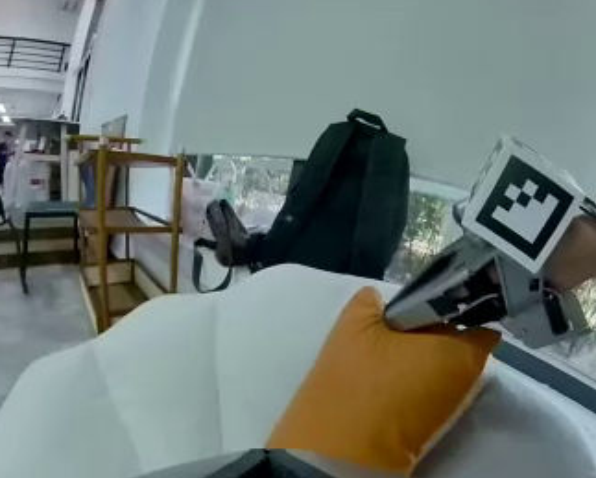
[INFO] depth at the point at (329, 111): 0.868 metres
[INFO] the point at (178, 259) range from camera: 0.860 metres
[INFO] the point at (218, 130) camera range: 1.189 metres
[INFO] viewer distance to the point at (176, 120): 1.399 metres
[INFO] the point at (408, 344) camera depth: 0.227 metres
